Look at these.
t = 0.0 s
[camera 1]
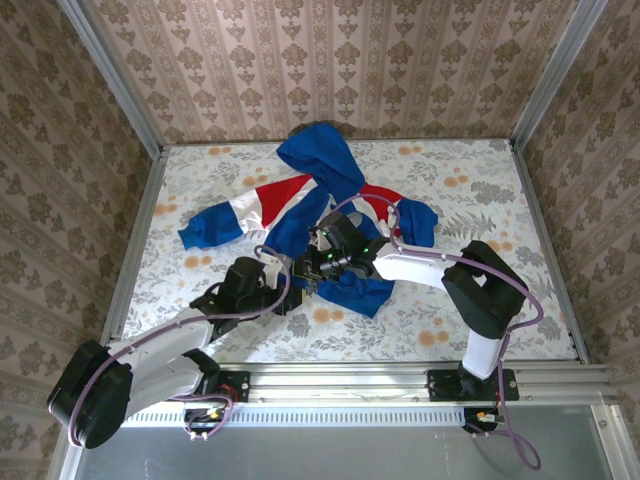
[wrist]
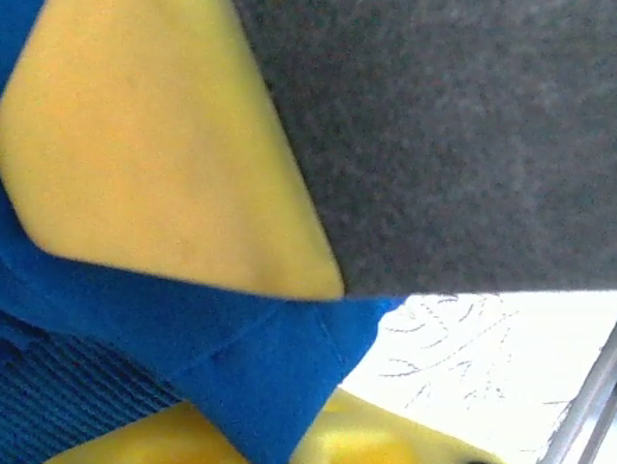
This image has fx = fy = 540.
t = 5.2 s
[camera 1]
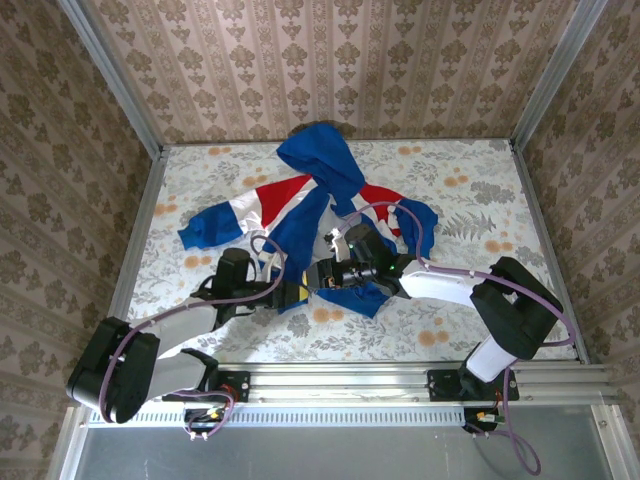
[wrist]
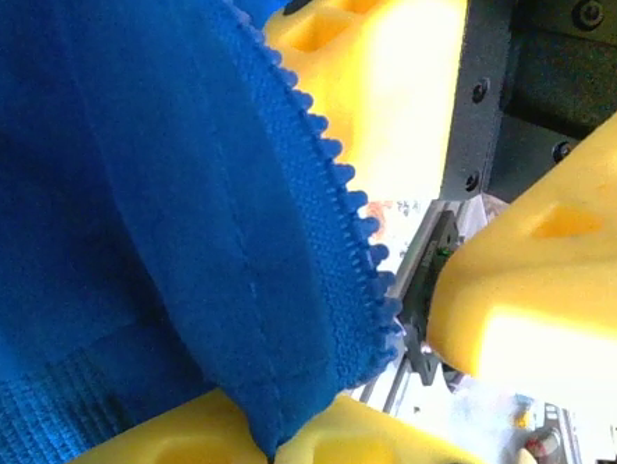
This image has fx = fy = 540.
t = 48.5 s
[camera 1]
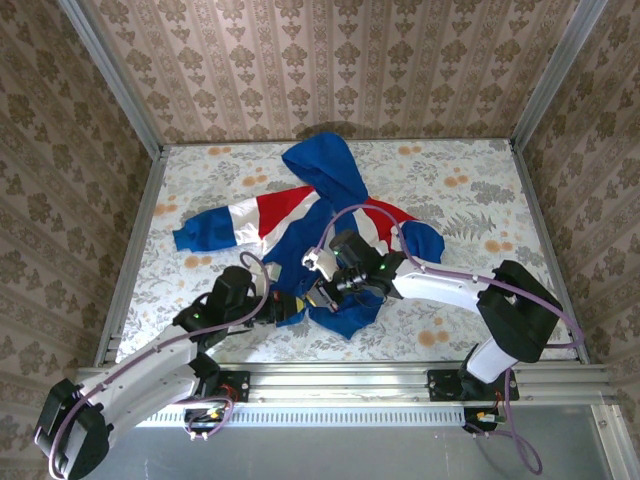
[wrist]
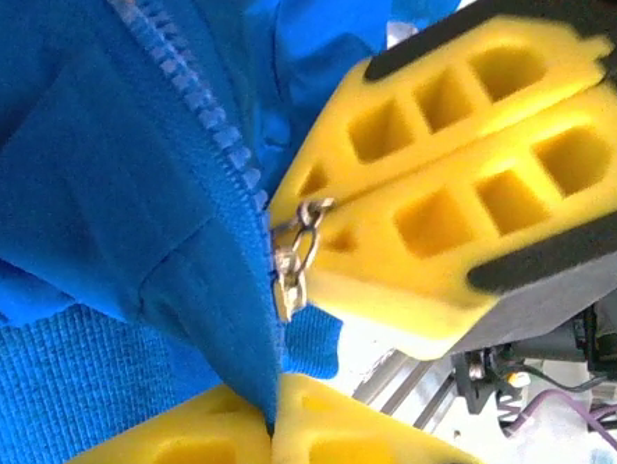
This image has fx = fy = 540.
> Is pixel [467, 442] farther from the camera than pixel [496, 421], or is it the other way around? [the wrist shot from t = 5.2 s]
pixel [496, 421]
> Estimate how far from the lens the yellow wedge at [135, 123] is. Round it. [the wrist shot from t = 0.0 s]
0.04 m
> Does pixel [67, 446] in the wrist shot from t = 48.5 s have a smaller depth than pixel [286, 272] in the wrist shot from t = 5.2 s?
no
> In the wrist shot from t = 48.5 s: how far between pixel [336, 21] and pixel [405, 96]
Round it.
0.17 m
